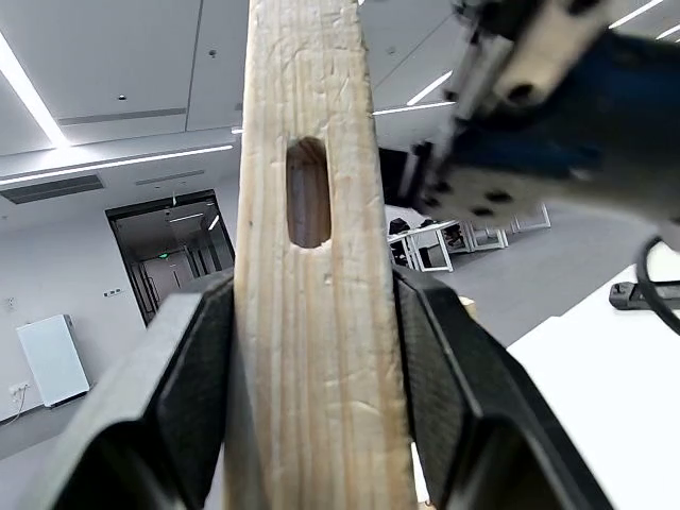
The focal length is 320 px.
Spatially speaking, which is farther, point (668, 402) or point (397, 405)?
point (668, 402)

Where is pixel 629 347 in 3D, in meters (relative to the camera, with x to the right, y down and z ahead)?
(0.478, 0.135, 0.515)

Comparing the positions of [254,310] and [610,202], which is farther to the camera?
[610,202]

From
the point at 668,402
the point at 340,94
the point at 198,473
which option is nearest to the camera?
the point at 198,473

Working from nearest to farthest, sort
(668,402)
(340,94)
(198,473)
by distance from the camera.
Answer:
(198,473)
(340,94)
(668,402)

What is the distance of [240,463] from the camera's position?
71 millimetres

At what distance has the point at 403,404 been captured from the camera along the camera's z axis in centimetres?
7.5

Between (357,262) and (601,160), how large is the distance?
0.10 meters

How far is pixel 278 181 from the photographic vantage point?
0.09 metres

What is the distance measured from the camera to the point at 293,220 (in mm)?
91

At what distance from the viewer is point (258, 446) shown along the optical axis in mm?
70

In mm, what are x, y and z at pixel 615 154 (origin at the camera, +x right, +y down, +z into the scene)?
(100, -38, 113)

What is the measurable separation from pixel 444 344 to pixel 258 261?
49 mm

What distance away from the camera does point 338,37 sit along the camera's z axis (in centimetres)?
9.7

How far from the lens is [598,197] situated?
12.7cm

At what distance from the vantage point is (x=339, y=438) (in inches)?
2.84

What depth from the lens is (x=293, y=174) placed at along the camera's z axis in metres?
0.10

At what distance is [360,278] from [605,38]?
0.362 feet

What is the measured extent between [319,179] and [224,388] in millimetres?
63

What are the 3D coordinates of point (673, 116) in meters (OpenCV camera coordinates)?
(0.112, -0.048, 0.103)

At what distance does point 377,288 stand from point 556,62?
0.265 ft

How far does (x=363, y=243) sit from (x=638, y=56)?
0.363 ft

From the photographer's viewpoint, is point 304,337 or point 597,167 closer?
point 304,337
